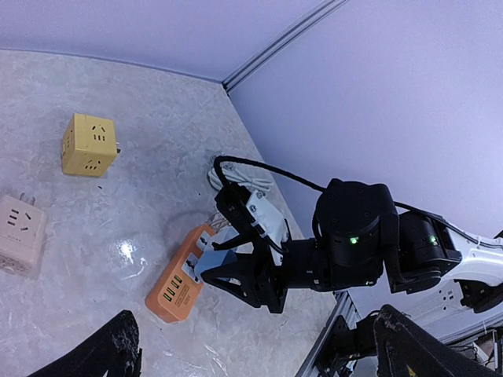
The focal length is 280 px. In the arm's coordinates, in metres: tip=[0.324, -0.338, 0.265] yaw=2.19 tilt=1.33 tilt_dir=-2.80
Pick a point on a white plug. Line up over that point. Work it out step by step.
White plug: pixel (23, 221)
Where the gripper would land: (79, 350)
Offset right in the picture ≈ -0.103 m
Offset up in the picture ≈ 0.087 m
Picture right, in the arm's axes = (cos(yaw), sin(yaw)) = (cos(2.19), sin(2.19)) = (-0.580, 0.814)
Picture up, in the arm's axes = (-sin(yaw), cos(yaw)) = (-0.814, -0.580)
Move = offset right × picture right + offset up × picture up = -0.103 × (-0.580, 0.814) + 0.087 × (-0.814, -0.580) = (-0.011, -0.134) m
New position = tip + move = (0.324, -0.338) + (-0.011, -0.134) = (0.313, -0.472) m
Length of the move = √((-0.011)² + (-0.134)²) = 0.134 m
Lined up already (within 0.02 m)? 0.134 ≥ 0.02, so no
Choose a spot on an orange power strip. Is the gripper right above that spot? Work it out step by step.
Orange power strip: pixel (174, 294)
Where the gripper would land: (79, 350)
Offset right in the picture ≈ 0.093 m
Offset up in the picture ≈ 0.097 m
Picture right, in the arm's axes = (cos(yaw), sin(yaw)) = (cos(2.19), sin(2.19)) = (-0.580, 0.814)
Picture up, in the arm's axes = (-sin(yaw), cos(yaw)) = (-0.814, -0.580)
Move = offset right × picture right + offset up × picture up = 0.093 × (-0.580, 0.814) + 0.097 × (-0.814, -0.580) = (-0.133, 0.019) m
New position = tip + move = (0.324, -0.338) + (-0.133, 0.019) = (0.191, -0.319) m
Length of the move = √((-0.133)² + 0.019²) = 0.134 m
Lined up (within 0.02 m)? 0.134 ≥ 0.02, so no
